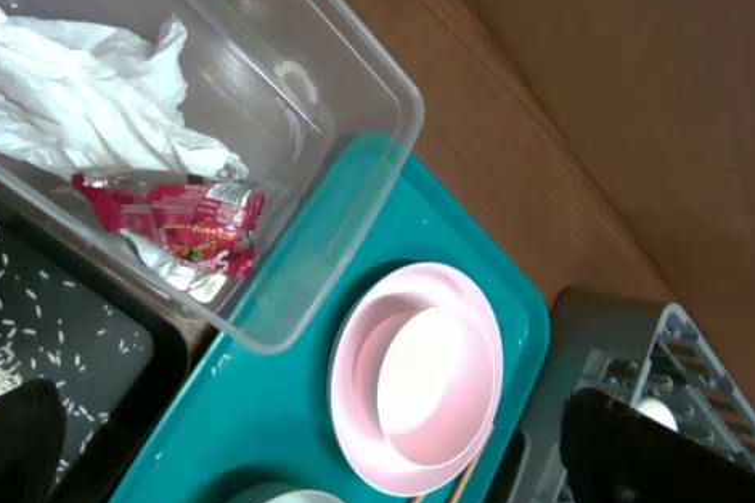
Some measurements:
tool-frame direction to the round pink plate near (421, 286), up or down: down
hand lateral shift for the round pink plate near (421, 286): right: 8.8 centimeters
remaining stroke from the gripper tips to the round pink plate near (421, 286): 29.7 centimeters
